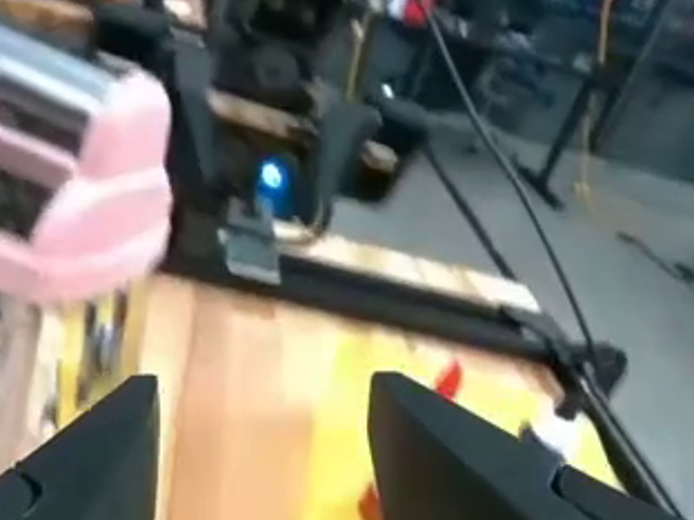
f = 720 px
> Is point <241, 414> in front of point <450, 187>, as seen from the camera? Write 1 for yes and 0 for no.
1
> Is point <477, 336> more distant from the camera than 100 cm? Write 1 for yes and 0 for no.
0
> Guess how far point <612, 3> is from the lens. Give it in cm. Number only.
471.2
> does point <537, 125> exceed 300 cm in distance from the camera
Write 1 for yes and 0 for no.
1
> How do point <61, 407> and point <203, 447> compare, which is closer to the camera?
point <61, 407>
> If you stretched a string from point <537, 125> straight to point <203, 447>, how long would it be (cm)? Number only.
488.1
